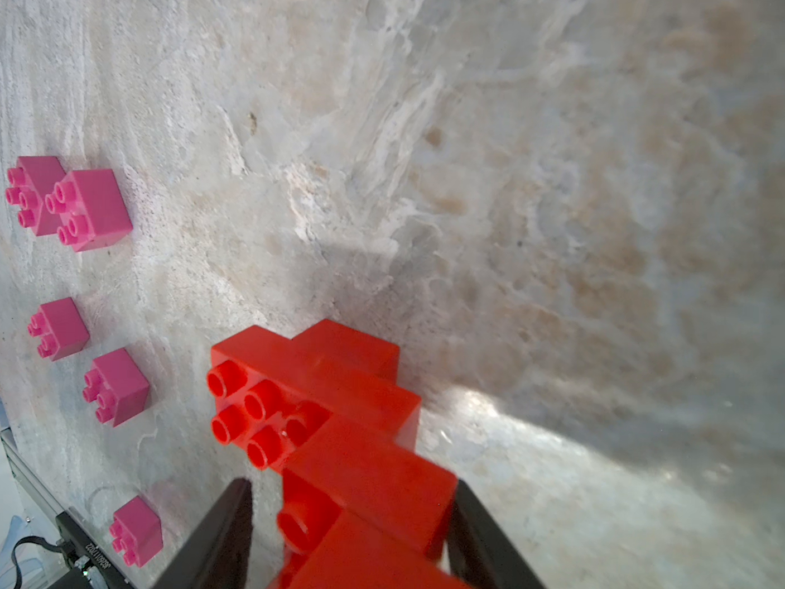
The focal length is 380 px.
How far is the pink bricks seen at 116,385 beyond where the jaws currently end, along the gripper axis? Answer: 4.4 in
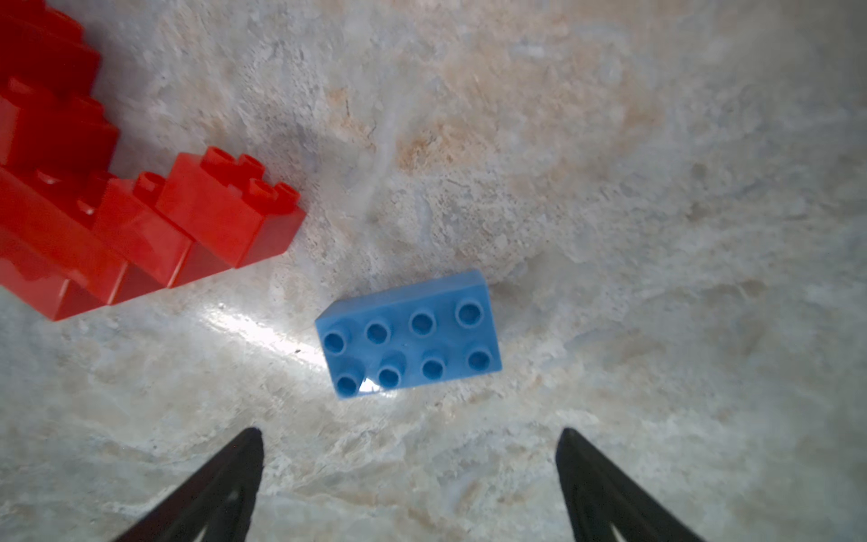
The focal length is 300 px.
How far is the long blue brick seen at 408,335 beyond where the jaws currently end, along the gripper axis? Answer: 1.0 in
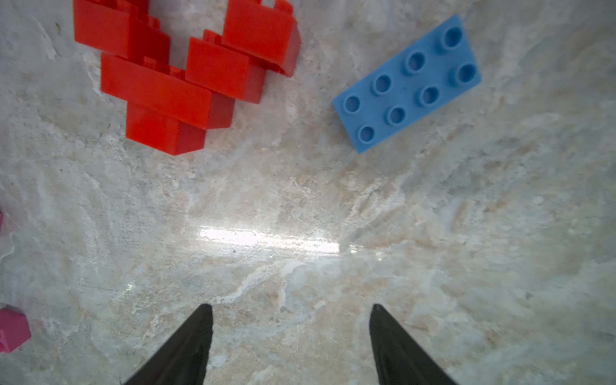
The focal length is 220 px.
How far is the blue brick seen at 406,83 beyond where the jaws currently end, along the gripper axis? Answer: 2.2 in
